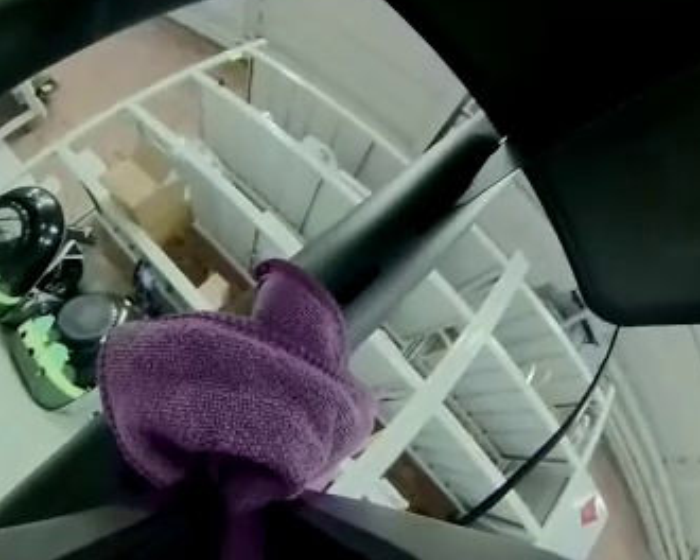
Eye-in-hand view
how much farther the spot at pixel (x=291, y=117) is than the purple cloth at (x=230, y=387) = 188 centimeters
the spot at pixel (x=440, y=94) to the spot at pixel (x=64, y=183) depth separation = 75 centimeters
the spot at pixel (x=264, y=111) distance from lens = 207 centimeters
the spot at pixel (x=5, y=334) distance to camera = 60 centimeters
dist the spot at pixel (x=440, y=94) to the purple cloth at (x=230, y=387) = 272 centimeters
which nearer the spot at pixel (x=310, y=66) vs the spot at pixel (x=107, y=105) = The spot at pixel (x=107, y=105)
